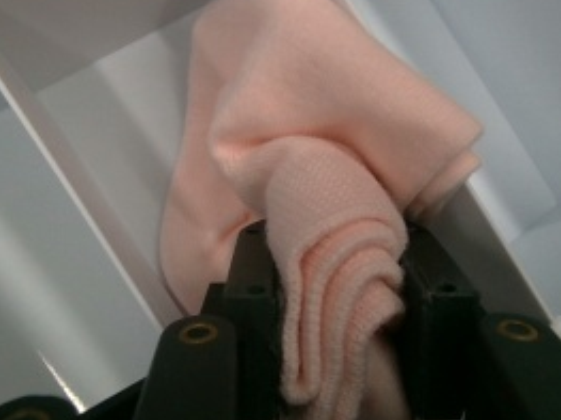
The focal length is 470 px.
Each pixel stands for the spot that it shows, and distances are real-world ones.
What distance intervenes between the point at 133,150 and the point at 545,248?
0.11 m

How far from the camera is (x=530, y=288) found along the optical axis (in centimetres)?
8.6

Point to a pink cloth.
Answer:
(323, 182)

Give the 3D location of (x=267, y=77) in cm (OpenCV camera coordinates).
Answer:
(-0.2, -2.1, 7.3)

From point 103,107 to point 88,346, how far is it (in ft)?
0.20

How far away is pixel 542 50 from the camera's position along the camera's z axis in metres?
0.12

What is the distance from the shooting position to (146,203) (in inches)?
4.70

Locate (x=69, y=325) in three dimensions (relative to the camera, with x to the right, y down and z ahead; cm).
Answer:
(-5.2, 2.9, 11.5)

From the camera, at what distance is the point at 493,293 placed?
0.288ft

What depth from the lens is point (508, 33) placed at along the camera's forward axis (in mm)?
129

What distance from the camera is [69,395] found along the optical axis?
11.3 cm

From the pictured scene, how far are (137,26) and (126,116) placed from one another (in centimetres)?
2.3

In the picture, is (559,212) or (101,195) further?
(559,212)

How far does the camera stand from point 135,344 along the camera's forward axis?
11.8 cm

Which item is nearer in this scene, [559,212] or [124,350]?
[124,350]

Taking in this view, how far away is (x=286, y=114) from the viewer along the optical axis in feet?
0.24
